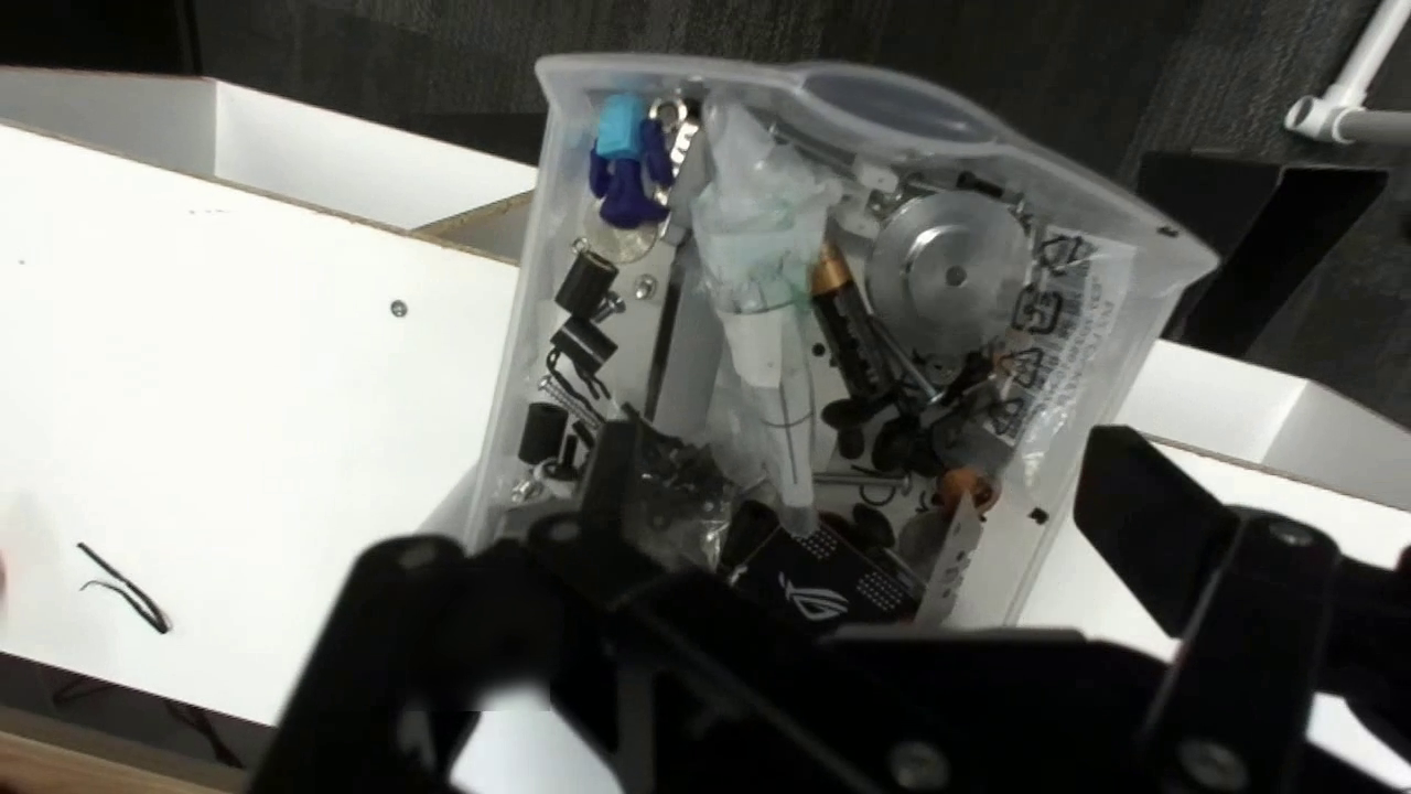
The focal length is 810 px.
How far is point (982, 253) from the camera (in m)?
0.216
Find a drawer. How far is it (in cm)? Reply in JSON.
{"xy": [685, 72], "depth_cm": 18.5}
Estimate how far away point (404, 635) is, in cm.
9.2
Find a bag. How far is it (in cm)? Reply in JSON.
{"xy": [767, 225], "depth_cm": 20.9}
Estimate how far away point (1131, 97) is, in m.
1.039
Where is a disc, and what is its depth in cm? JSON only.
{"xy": [938, 243], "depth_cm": 21.7}
